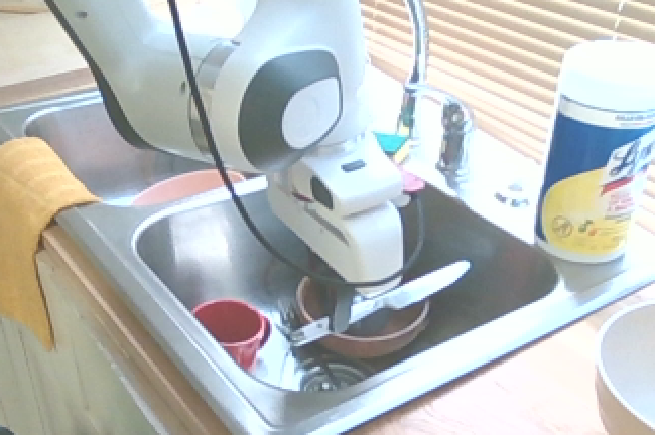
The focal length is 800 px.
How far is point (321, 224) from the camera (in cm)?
72.5
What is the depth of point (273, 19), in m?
0.585
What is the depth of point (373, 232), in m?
0.660
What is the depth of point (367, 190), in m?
0.649
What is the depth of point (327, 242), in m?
0.726
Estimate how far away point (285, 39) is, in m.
0.579
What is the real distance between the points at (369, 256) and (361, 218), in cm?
3.2
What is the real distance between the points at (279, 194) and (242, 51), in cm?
23.7
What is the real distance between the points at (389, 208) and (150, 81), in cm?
21.7
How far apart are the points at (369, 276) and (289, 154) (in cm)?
14.2
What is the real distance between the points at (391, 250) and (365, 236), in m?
0.029
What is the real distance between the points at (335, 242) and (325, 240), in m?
0.022
